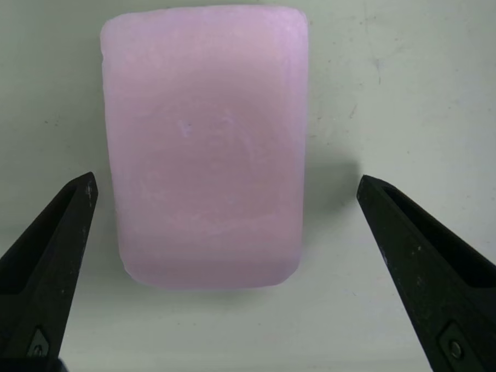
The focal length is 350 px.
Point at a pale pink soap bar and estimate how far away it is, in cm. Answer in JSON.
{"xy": [205, 67], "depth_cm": 9.8}
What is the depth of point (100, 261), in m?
0.143
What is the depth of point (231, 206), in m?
0.108
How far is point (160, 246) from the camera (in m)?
0.111
